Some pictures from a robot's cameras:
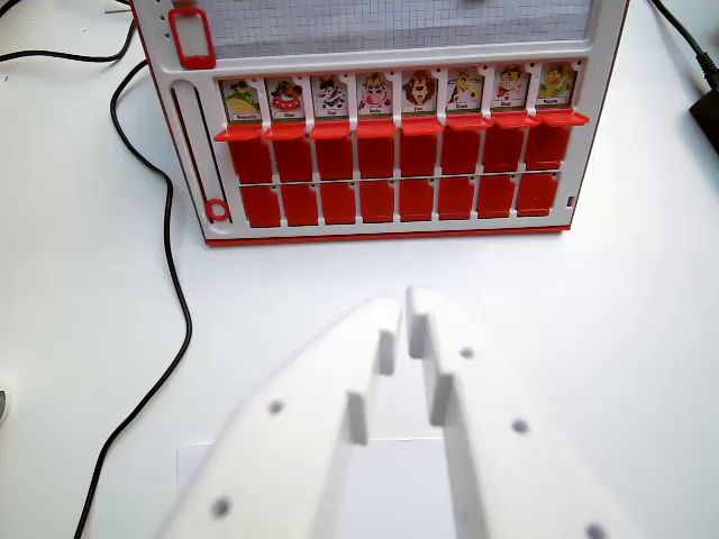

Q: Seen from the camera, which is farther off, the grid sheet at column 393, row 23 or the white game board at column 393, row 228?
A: the white game board
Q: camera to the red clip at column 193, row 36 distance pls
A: roughly 9.6 inches
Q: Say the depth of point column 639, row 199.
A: roughly 13.4 inches
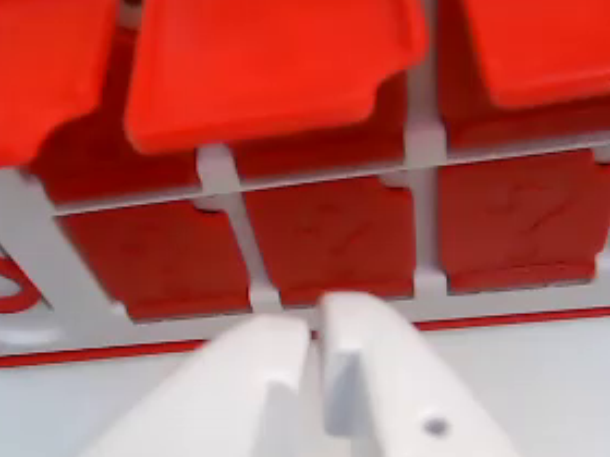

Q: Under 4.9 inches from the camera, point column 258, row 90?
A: yes
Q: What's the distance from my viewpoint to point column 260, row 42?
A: roughly 3.0 inches
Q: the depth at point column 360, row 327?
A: roughly 3.6 inches
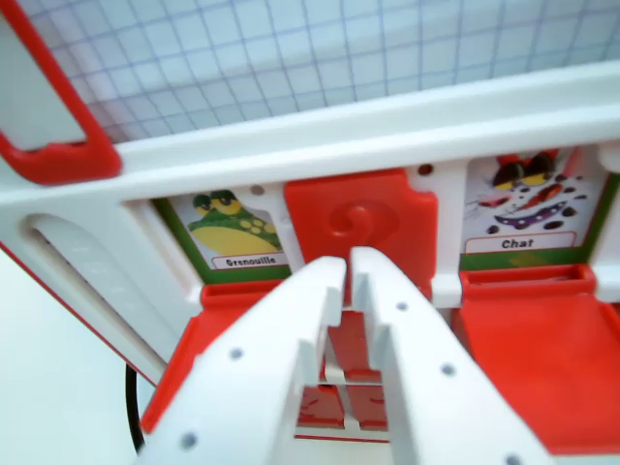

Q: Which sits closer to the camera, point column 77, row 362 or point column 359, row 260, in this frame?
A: point column 359, row 260
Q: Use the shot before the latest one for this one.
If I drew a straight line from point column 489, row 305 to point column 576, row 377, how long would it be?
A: roughly 1.1 inches
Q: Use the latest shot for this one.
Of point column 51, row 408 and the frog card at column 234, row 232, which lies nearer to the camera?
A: the frog card at column 234, row 232
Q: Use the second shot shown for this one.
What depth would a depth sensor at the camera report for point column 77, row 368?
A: roughly 6.8 inches
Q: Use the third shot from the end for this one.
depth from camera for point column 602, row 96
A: roughly 10.5 inches
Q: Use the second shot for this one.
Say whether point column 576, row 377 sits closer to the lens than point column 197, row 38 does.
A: no
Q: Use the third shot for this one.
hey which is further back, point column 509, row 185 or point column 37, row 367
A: point column 37, row 367
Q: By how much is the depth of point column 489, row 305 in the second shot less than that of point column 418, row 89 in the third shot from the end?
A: 4.6 inches
